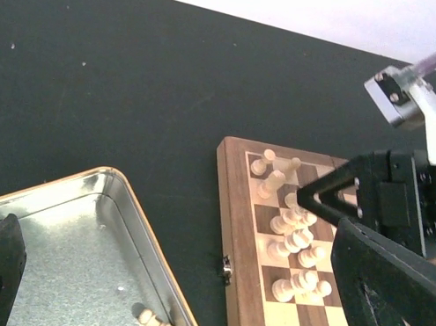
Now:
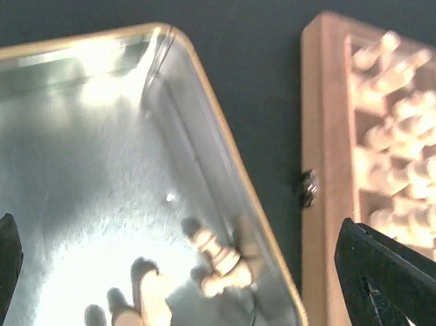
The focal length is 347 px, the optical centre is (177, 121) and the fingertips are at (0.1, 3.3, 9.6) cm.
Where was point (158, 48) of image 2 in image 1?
[106, 179]
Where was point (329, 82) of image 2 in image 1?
[234, 187]
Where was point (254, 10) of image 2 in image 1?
[179, 138]
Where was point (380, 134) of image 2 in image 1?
[279, 221]
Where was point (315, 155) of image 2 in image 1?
[229, 243]
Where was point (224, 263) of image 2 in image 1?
out of view
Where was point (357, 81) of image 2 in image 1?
[255, 183]
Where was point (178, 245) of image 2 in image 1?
out of view
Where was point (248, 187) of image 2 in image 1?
[173, 278]
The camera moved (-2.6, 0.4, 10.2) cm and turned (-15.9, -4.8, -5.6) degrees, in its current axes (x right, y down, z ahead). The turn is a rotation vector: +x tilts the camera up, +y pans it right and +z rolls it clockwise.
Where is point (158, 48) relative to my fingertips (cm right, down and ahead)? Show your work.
Match in image 1: (106, 179)
Lens distortion: small
Corrected for the turn = (106, 179) rotated by (15.9, 4.8, 5.6) degrees = (136, 76)
Shift in y = 76 − 48 = 28 px
Pixels from centre = 76 − 121 = -45 px
Depth = (focal length × move down − pixels from centre × move ahead) / shift = (347 × 0.4 − (-45) × 10.2) / 28 = (138.8 − (-459)) / 28 = 597.8 / 28 = 21.3 cm
Right of the camera = (x − centre x) × depth / focal length = (158 − 177) × 21.3 / 347 = -1.2 cm
Down from the camera = (y − centre y) × depth / focal length = (48 − 121) × 21.3 / 347 = -4.5 cm
Offset = (right, down, depth) − fingertips = (-1.2, -4.5, 21.3) − (0.1, 3.3, 9.6) = (-1.3, -7.8, 11.7) cm
Would the fingertips close on that exact spot? no
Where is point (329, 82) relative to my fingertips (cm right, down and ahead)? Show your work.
Match in image 1: (234, 187)
Lens distortion: small
Corrected for the turn = (234, 187) rotated by (15.9, 4.8, 5.6) degrees = (261, 97)
Shift in x = 261 − 329 = -68 px
Pixels from centre = 261 − 177 = 84 px
Depth = (focal length × move right − pixels from centre × move ahead) / shift = (347 × (-2.6) − 84 × 10.2) / (-68) = (-902.2 − 856.8) / (-68) = -1759 / (-68) = 25.9 cm
Right of the camera ≈ 11.5 cm
Down from the camera ≈ -3.0 cm
Offset = (right, down, depth) − fingertips = (11.5, -3.0, 25.9) − (0.1, 3.3, 9.6) = (11.4, -6.3, 16.3) cm
Would the fingertips close on that exact spot? no
